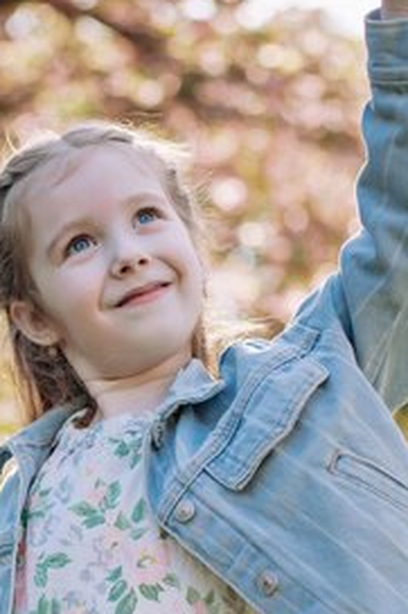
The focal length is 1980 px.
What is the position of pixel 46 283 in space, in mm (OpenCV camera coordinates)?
(-214, -32, 2683)

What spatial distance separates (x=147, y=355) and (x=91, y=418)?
0.68ft

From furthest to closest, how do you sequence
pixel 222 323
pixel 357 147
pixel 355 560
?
1. pixel 357 147
2. pixel 222 323
3. pixel 355 560

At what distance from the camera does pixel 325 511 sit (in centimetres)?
237

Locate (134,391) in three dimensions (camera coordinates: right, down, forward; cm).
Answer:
(-10, 12, 270)

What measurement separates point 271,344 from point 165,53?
4.94m

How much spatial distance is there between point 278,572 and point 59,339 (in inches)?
22.4

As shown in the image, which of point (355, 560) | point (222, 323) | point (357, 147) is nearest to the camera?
point (355, 560)

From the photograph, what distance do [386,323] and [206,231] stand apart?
1.69 ft

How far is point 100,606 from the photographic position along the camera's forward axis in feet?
8.28

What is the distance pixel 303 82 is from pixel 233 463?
518 centimetres

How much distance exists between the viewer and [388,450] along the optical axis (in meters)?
2.42

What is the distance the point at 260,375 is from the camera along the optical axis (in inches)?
97.7

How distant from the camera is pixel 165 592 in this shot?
8.22ft

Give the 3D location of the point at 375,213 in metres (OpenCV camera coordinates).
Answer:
(0.21, -0.11, 2.44)

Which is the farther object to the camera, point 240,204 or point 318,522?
point 240,204

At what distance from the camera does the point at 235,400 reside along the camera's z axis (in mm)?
2482

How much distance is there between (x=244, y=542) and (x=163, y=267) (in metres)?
0.42

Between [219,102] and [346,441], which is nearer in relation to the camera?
[346,441]

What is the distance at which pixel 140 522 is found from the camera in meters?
2.54

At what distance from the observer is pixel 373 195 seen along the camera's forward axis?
2.46m

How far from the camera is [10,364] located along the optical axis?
2.95 meters

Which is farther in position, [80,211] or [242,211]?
[242,211]
